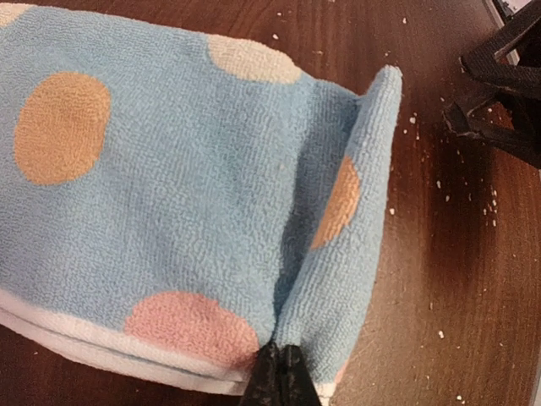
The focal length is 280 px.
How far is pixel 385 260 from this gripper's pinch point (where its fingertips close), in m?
0.064

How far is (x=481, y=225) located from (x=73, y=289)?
208mm

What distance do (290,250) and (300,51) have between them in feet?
0.350

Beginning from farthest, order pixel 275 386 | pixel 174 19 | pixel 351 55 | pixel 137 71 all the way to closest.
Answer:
pixel 351 55
pixel 174 19
pixel 137 71
pixel 275 386

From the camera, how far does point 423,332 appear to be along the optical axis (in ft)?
0.398

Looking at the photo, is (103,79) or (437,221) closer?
(103,79)

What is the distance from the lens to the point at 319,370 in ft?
0.279

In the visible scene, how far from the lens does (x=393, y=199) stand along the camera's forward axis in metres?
0.131

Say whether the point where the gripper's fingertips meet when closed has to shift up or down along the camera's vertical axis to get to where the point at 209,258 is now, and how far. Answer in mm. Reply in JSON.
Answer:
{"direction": "up", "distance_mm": 39}

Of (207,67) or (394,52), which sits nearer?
(207,67)

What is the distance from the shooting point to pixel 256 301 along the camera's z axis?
87mm

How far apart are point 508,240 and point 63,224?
248mm

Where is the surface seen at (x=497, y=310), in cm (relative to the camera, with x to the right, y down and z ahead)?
(14.5, 6.5, 14.2)

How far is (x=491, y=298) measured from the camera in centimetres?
14.1

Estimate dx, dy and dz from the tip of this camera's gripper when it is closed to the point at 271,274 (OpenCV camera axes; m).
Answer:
(-0.003, -0.032, 0.001)

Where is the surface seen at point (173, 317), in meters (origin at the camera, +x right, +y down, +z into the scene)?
(-0.032, 0.032, 0.079)

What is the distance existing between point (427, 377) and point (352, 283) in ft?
0.288

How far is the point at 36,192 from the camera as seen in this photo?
7.0 cm

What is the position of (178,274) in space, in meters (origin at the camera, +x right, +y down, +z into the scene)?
(-0.030, 0.019, 0.082)

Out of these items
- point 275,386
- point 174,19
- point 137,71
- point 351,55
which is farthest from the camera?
point 351,55

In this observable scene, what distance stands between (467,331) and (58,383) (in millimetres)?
203

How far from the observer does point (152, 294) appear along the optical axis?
3.11 inches

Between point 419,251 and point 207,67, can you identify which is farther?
point 419,251

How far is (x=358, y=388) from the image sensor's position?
106 mm

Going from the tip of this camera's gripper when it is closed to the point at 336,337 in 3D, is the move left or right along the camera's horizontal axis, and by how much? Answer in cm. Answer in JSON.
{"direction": "right", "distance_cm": 1.8}

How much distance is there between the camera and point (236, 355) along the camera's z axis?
8.2 cm

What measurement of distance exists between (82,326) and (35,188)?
0.155 feet
